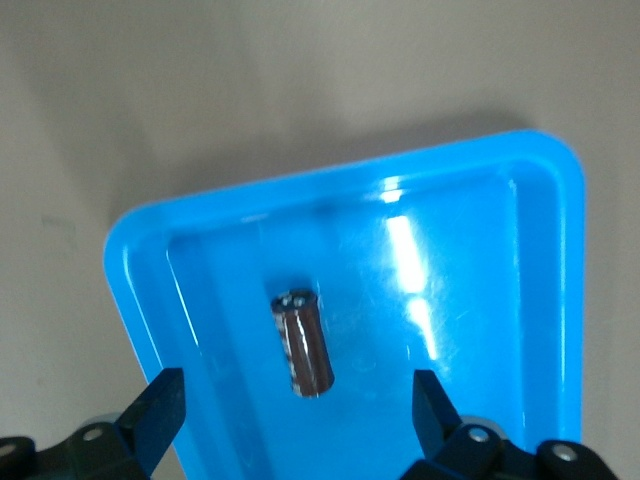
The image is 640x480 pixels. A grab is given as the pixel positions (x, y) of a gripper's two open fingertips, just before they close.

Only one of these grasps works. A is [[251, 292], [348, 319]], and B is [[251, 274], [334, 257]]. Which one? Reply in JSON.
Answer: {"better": "A", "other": "misses"}

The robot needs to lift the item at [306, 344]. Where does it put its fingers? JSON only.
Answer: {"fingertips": [[270, 343], [341, 328]]}

